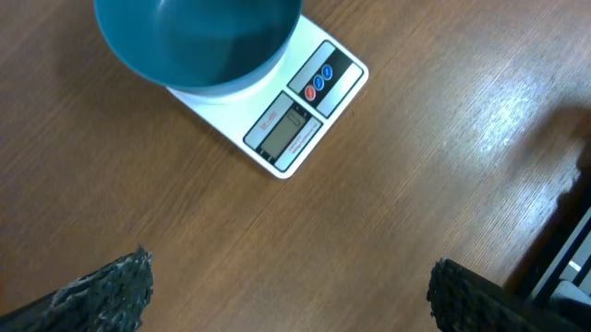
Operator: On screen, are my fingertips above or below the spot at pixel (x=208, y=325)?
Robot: Above
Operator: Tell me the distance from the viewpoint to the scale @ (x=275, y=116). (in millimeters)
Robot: Around 310 mm
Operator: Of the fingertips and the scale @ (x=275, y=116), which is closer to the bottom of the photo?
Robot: The fingertips
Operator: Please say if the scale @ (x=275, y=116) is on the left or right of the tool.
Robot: Left
